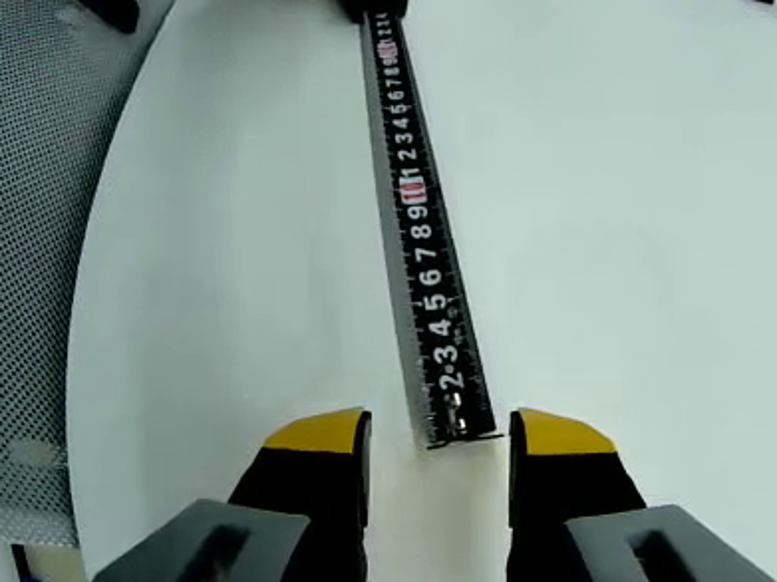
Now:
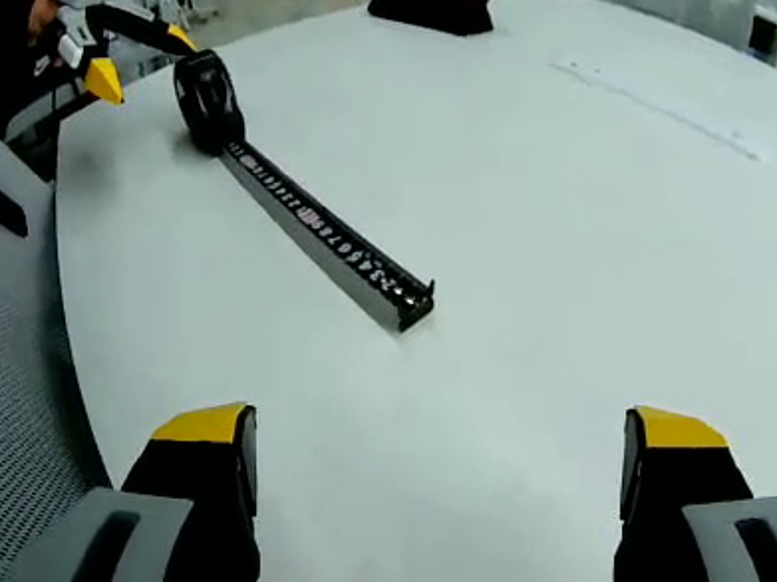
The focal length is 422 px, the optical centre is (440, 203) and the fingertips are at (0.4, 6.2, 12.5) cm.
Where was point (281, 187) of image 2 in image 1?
[405, 113]
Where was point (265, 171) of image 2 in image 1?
[398, 78]
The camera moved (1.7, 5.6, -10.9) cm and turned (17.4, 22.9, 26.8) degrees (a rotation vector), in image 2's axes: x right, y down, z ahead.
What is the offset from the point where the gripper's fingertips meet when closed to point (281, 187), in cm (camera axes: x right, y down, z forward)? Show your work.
Match in image 1: (405, 113)
Lens distortion: small
With the camera's turn undone = (405, 113) rotated by (-17.4, -22.9, -26.8) degrees = (214, 308)
Shift in y = 308 - 187 = 121 px
Pixels from centre = 308 - 203 = 105 px
Depth = (focal length * move down - pixels from centre * move ahead) / shift = (422 * 5.6 - 105 * (-10.9)) / 121 = (2363.2 - (-1144.5)) / 121 = 3507.7 / 121 = 29.0 cm
Right of the camera ~ -11.5 cm
Down from the camera ~ -1.1 cm
From the fingertips = (right, down, depth) - fingertips = (-11.5, -1.1, 29.0) - (0.4, 6.2, 12.5) = (-11.9, -7.3, 16.5) cm
Would closing now pinch that exact spot? no
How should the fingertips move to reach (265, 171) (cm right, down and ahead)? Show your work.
Match in image 1: (398, 78)
Lens distortion: small
With the camera's turn undone = (398, 78) rotated by (-17.4, -22.9, -26.8) degrees = (190, 277)
Shift in y = 277 - 171 = 106 px
Pixels from centre = 277 - 203 = 74 px
Depth = (focal length * move down - pixels from centre * move ahead) / shift = (422 * 5.6 - 74 * (-10.9)) / 106 = (2363.2 - (-806.6)) / 106 = 3169.8 / 106 = 29.9 cm
Right of the camera ~ -13.3 cm
Down from the camera ~ -2.4 cm
From the fingertips = (right, down, depth) - fingertips = (-13.3, -2.4, 29.9) - (0.4, 6.2, 12.5) = (-13.7, -8.6, 17.4) cm
Would closing now pinch that exact spot? no
